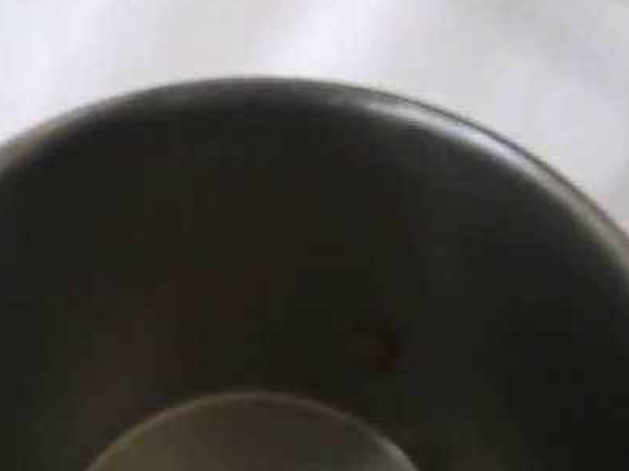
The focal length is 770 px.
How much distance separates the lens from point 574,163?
417 millimetres

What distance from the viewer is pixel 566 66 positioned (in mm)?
410

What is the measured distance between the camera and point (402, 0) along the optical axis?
1.276ft

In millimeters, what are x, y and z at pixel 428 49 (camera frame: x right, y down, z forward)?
(57, -93, 395)

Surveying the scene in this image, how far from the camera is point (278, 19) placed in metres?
0.378

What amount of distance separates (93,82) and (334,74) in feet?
0.387

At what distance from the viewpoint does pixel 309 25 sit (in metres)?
0.382

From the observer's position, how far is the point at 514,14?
1.316 feet

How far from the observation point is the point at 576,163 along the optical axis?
0.418 meters

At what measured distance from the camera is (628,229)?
0.428 meters

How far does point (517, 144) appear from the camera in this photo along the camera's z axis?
0.405 m

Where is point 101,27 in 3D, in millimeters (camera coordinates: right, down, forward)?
(-100, -98, 362)

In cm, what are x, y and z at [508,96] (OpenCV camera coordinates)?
(9.9, -7.1, 40.6)
